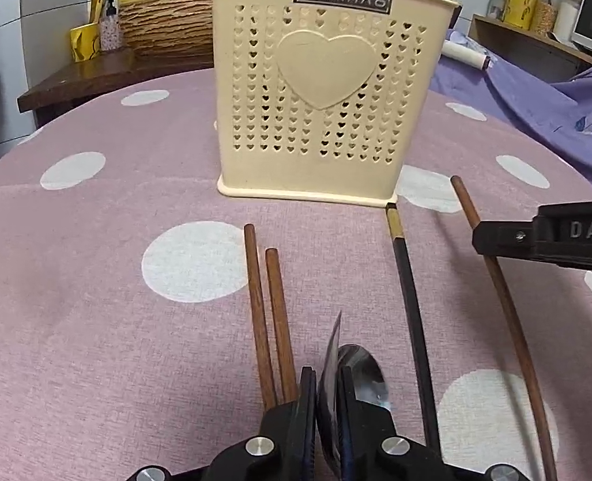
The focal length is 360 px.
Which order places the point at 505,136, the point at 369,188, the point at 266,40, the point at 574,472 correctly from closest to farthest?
the point at 574,472 < the point at 266,40 < the point at 369,188 < the point at 505,136

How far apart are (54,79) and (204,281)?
0.786 metres

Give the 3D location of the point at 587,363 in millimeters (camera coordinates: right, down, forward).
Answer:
(180, 70, 155)

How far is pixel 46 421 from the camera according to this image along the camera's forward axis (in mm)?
117

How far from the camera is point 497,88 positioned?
0.621 metres

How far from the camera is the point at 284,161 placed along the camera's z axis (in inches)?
9.33

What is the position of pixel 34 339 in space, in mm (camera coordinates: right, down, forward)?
(-143, 47, 149)

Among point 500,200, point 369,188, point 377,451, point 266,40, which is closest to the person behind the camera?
point 377,451

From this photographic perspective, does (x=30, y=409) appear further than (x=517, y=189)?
No

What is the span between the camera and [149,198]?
0.811ft

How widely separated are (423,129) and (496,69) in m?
0.459

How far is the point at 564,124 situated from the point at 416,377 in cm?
74.6

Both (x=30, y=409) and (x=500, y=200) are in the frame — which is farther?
(x=500, y=200)

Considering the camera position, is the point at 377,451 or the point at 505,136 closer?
the point at 377,451

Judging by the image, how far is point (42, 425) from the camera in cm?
11.5

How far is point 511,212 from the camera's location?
27.2 centimetres

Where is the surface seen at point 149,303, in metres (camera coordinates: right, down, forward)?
(-0.078, 0.031, 0.175)

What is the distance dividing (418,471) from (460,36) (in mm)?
854

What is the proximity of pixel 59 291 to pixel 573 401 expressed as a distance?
30.1 centimetres

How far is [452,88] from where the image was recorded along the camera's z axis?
66.4 cm

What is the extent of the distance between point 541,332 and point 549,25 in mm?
1152

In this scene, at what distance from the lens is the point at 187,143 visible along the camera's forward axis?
0.319 metres

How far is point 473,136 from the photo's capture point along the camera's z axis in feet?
1.344
